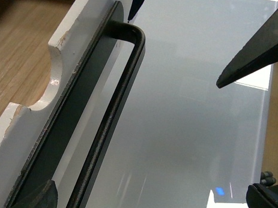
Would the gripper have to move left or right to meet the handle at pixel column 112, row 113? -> left
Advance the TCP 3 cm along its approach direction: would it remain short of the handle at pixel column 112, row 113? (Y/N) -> Y
